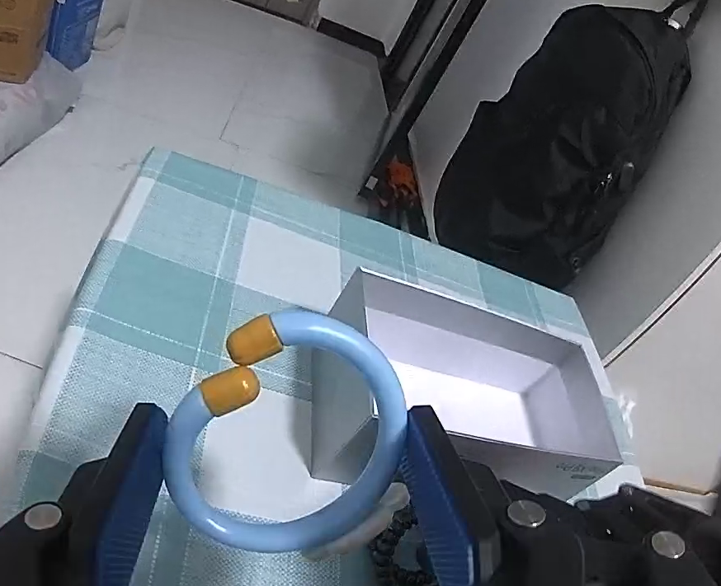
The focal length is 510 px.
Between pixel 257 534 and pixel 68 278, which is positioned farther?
pixel 68 278

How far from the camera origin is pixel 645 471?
2.786 ft

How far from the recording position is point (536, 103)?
616 mm

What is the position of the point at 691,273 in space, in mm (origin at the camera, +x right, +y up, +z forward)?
(386, 22, 497)

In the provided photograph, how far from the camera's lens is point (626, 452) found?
0.384m

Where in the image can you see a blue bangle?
[283,433]

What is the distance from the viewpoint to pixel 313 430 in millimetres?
263

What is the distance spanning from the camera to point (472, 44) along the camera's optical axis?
50.34 inches

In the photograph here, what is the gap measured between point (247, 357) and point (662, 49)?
65.3 centimetres

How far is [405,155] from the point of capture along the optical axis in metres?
1.449

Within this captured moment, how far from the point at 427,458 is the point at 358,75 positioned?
2184 mm

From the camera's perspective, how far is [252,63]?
165.7cm

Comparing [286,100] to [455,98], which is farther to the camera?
[286,100]

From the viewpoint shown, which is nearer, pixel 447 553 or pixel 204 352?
pixel 447 553

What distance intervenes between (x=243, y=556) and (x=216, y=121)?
1.264m

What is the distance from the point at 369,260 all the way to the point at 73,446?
0.265m

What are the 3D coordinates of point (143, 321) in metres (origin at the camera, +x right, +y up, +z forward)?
(-0.116, -0.015, 0.256)

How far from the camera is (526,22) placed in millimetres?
1021
